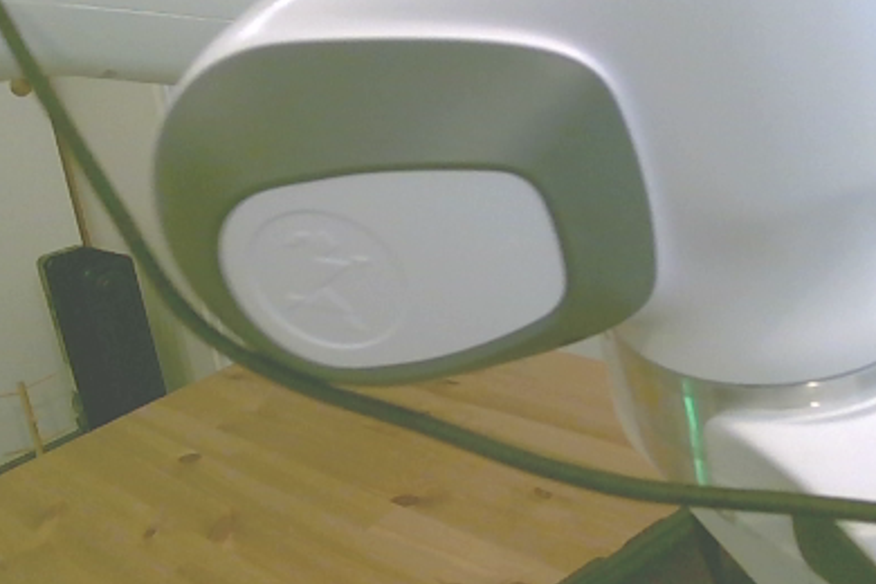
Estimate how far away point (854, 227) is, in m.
0.176
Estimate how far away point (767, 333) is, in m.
0.186
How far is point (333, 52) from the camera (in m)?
0.168
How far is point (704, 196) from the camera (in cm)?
17.3
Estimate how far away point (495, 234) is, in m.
0.168
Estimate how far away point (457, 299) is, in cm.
17.6
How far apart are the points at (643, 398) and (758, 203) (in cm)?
7.3
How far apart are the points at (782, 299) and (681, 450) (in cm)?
5.6
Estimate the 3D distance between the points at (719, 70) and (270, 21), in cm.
8.9
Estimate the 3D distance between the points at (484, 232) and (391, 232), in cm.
1.8
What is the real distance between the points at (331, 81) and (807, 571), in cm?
18.5
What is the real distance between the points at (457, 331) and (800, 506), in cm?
8.3
